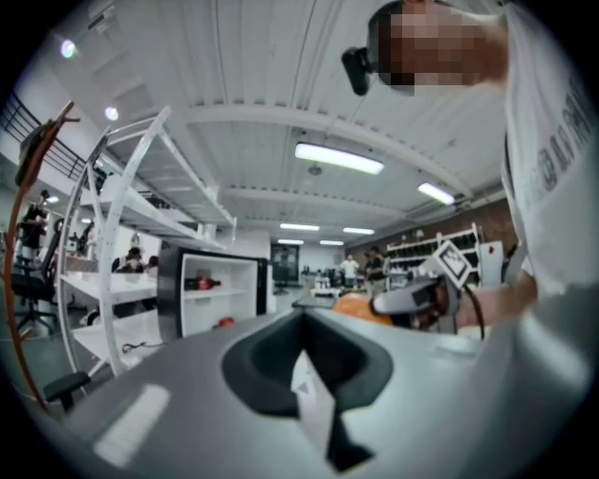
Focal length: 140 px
Taking point (323, 350) as the reference, point (400, 240) is farther away by 12 ft.
From the camera's viewpoint, the farther of point (311, 224) and point (356, 127) is point (311, 224).
Between point (343, 253) and point (234, 163), the one lying at greater depth is point (343, 253).
